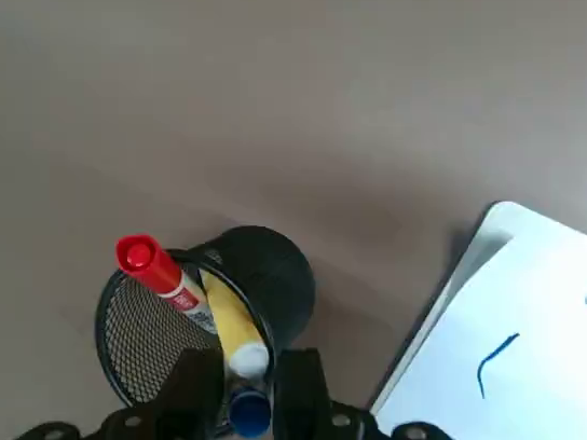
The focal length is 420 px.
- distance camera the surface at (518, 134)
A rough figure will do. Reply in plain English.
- Looks like 222 mm.
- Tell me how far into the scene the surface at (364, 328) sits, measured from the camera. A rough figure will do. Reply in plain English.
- Somewhere near 257 mm.
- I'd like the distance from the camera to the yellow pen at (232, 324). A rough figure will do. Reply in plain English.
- Its depth is about 168 mm.
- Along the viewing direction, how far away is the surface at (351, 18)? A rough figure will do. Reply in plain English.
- Approximately 237 mm.
